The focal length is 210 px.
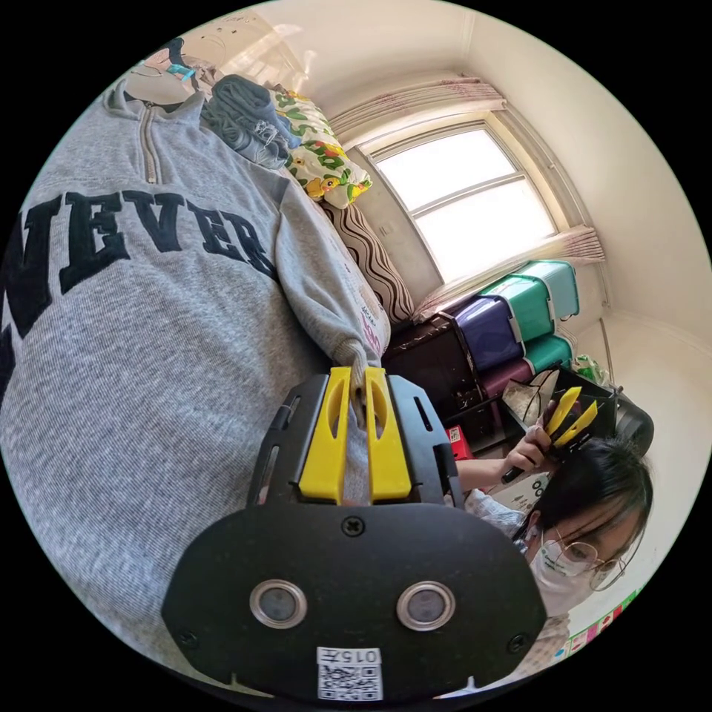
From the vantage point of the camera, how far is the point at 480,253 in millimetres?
1797

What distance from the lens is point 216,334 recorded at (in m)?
0.14

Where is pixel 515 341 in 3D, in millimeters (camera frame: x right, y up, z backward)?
(1101, 152, -1211)

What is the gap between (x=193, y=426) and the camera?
0.309 ft

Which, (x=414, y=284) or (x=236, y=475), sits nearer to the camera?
(x=236, y=475)

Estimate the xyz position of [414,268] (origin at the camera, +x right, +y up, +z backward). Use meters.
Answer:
(0.545, 0.905, -1.824)

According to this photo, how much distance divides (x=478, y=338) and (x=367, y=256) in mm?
1008

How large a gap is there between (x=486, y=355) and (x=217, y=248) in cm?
156.1

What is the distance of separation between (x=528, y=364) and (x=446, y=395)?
64.8 cm

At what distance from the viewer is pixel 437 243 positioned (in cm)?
184.3

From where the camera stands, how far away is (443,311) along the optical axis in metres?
1.59

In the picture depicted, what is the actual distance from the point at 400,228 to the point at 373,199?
407mm

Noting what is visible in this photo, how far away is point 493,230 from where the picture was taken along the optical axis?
169.5 centimetres

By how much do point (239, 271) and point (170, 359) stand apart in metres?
0.13

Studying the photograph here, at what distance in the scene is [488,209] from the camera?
5.392 ft

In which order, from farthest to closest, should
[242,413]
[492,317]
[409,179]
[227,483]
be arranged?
[409,179]
[492,317]
[242,413]
[227,483]

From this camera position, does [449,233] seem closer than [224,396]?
No

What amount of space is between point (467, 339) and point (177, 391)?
1.49 meters

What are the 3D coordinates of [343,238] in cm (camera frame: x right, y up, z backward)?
(-10.6, 94.8, -142.1)

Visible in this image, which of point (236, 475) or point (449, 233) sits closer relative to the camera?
point (236, 475)

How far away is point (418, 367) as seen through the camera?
1.37m

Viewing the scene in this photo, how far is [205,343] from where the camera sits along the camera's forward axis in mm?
125

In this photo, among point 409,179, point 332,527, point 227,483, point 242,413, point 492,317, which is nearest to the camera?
point 332,527
